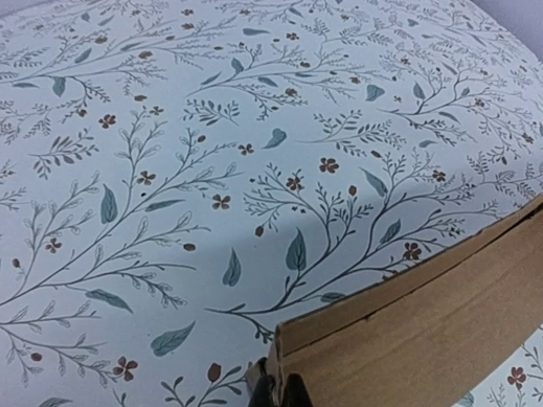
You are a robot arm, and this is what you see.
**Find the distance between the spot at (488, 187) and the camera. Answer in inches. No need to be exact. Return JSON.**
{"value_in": 12}

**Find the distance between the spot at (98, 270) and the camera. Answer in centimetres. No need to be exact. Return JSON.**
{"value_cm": 22}

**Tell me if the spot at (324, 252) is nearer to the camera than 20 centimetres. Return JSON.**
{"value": false}

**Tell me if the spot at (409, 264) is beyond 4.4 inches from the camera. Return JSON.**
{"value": true}

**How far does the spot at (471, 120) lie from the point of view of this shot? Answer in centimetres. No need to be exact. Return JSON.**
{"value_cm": 35}

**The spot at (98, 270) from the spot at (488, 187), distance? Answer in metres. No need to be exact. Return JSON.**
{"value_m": 0.34}

